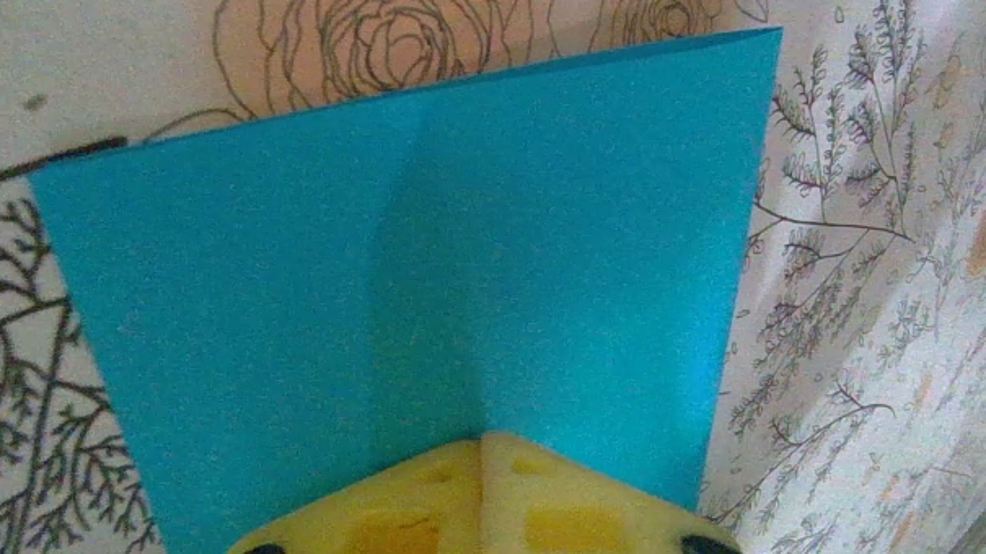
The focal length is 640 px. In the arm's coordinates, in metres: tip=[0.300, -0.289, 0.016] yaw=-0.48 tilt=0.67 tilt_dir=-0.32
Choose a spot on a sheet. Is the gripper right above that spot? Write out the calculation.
Sheet: at (432, 333)
Where the gripper would land: (477, 463)
Offset right in the picture ≈ -0.009 m
Offset up in the picture ≈ 0.026 m
Picture right, in the arm's axes = (cos(yaw), sin(yaw)) = (cos(-0.48), sin(-0.48)) = (0.887, -0.462)
Picture up, in the arm's axes = (-sin(yaw), cos(yaw)) = (0.462, 0.887)
Move = offset right × picture right + offset up × picture up = -0.009 × (0.887, -0.462) + 0.026 × (0.462, 0.887) = (0.004, 0.027) m
New position = tip + move = (0.300, -0.289) + (0.004, 0.027) = (0.304, -0.262) m
Length of the move = √(0.004² + 0.027²) = 0.027 m
Lined up (within 0.02 m)? 0.027 ≥ 0.02, so no
